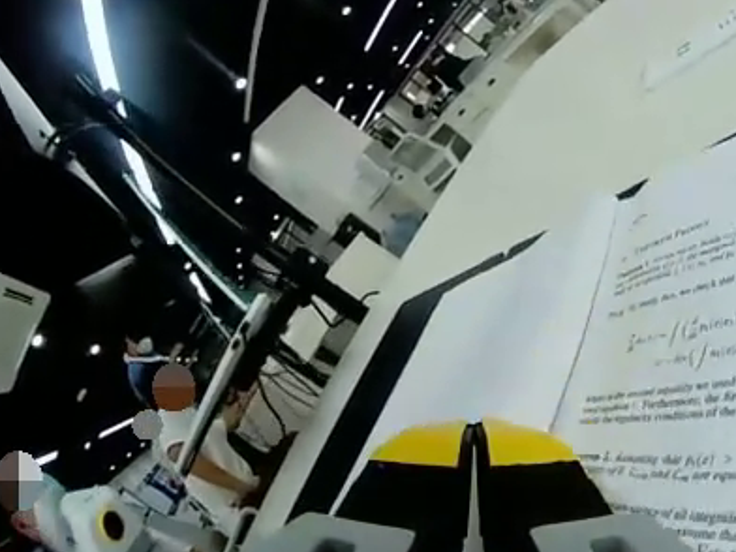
From the camera's point of view, is the spot at x=442, y=438 more than 18 centimeters away? (Y/N)
Answer: N
From the camera's point of view, is the spot at x=378, y=398 more than 70 centimeters away? (Y/N)
Answer: N
From the camera's point of view, is the spot at x=607, y=284 more than 6 centimeters away? (Y/N)
Answer: Y
From the camera's point of view, is the spot at x=305, y=136 more than 300 centimeters away? (Y/N)
Answer: Y
From the camera's point of view, is the spot at x=263, y=6 more than 100 centimeters away? (Y/N)
Answer: Y
From the camera's point of view, is the spot at x=198, y=207 more than 150 centimeters away? (Y/N)
Answer: N
How far away does the spot at x=552, y=338 sit from the point where this was shot (centimeters)?
Answer: 14.1 centimeters from the camera.
